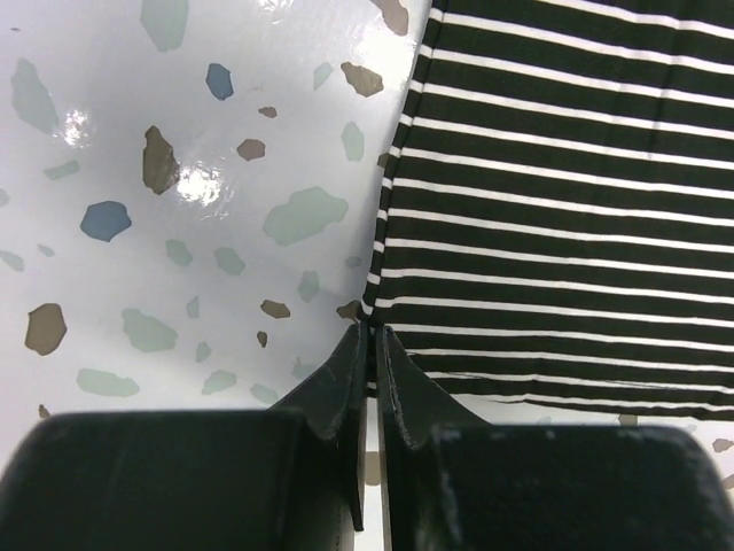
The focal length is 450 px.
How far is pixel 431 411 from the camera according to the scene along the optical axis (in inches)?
3.13

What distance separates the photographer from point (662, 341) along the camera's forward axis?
174 mm

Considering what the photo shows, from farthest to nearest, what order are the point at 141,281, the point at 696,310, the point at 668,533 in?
the point at 696,310, the point at 141,281, the point at 668,533

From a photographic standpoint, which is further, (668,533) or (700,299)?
(700,299)

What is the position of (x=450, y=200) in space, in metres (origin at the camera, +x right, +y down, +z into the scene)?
(0.024, -0.027, 0.148)

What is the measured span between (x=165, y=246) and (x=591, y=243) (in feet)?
0.474

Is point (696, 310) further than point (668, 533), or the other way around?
point (696, 310)

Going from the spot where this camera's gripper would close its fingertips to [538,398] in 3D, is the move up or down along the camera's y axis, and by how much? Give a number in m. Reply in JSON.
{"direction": "down", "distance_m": 0.028}

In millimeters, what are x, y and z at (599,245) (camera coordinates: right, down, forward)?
(79, -13, 158)

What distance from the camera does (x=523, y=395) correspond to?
17.6 cm

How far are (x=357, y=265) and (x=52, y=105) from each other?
10.2cm

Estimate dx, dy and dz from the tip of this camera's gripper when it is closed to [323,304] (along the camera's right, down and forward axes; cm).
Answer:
(-1.7, -1.0, 0.9)

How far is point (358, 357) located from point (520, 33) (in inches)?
4.18

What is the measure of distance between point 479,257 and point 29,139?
144mm

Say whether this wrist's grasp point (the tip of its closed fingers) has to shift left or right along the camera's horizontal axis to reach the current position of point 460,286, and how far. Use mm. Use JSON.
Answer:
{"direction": "right", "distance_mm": 31}

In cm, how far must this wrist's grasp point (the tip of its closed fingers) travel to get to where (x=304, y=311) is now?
2.7

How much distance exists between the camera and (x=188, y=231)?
0.477 feet

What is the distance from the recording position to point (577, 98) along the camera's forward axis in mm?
141

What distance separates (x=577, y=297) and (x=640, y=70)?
7.7cm

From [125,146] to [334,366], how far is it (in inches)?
3.71

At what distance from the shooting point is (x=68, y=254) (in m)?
0.144

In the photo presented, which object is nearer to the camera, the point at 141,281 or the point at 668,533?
the point at 668,533

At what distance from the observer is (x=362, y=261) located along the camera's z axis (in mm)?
155

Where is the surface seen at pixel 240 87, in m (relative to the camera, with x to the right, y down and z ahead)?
(-0.040, -0.057, 0.132)

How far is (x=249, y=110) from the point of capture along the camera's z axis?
0.135 m

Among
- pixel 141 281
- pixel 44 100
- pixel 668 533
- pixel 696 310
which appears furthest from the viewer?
pixel 696 310

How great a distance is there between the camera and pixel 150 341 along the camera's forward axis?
0.157 m
